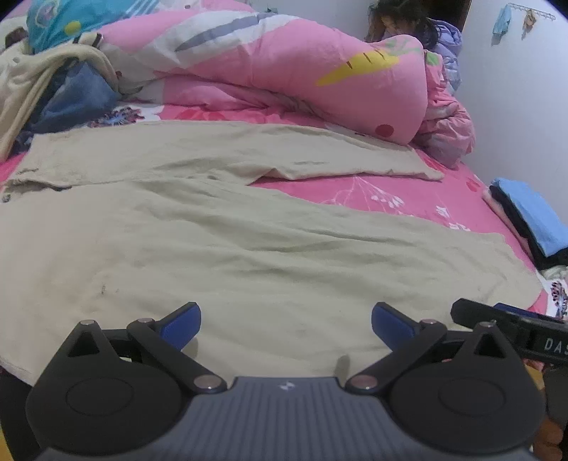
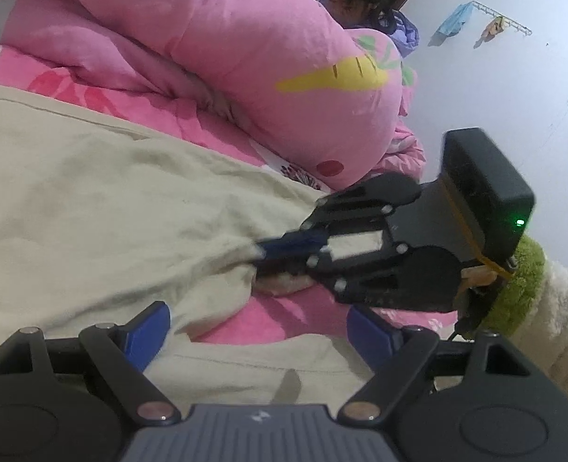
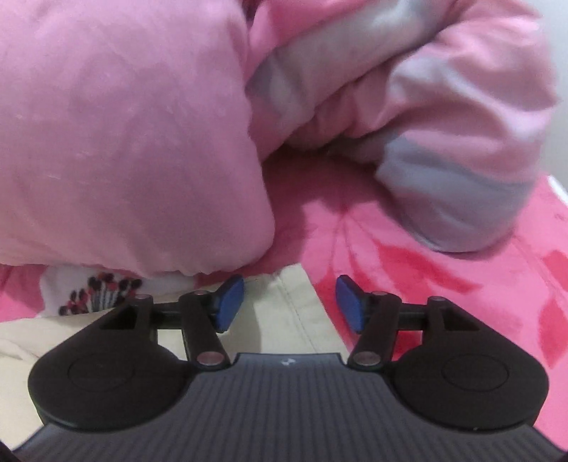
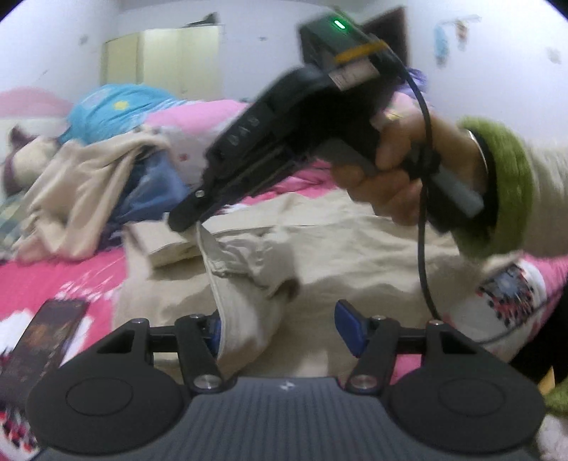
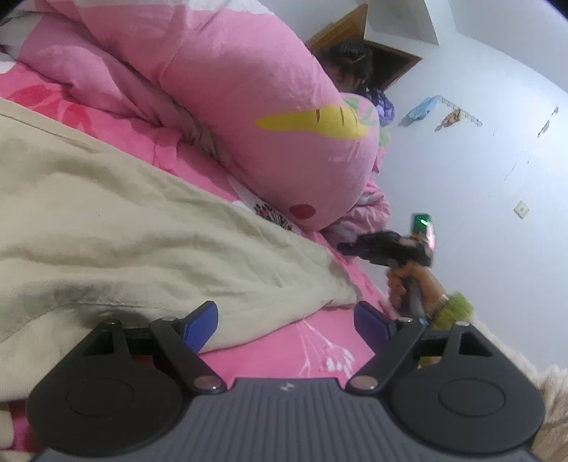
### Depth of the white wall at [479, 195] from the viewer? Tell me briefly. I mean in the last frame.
Maybe 121.0 centimetres.

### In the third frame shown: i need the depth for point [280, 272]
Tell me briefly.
15.9 centimetres from the camera.

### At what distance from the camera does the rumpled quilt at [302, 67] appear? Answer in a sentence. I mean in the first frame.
The depth is 46.6 centimetres.

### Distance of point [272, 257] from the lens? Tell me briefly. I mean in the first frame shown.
Approximately 23.3 centimetres.

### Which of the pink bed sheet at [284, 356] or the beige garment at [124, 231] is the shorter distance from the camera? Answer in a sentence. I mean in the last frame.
It looks like the beige garment is nearer.

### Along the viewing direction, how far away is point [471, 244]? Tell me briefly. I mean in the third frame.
Approximately 13.5 centimetres.

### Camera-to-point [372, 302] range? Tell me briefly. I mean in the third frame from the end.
Roughly 9.3 centimetres.

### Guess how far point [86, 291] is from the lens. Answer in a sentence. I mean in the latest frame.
The camera is 9.2 centimetres from point [86, 291].

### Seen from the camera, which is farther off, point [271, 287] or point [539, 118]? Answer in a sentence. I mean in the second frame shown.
My answer is point [539, 118].

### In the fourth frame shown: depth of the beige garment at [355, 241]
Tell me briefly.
33.4 centimetres from the camera.

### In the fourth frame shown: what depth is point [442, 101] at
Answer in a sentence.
It's about 154.6 centimetres away.

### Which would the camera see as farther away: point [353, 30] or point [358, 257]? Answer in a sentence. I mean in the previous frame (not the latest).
I'd go with point [358, 257].

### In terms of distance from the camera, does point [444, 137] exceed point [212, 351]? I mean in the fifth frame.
yes

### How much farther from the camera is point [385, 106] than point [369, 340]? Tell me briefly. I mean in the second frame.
By about 40.3 centimetres.

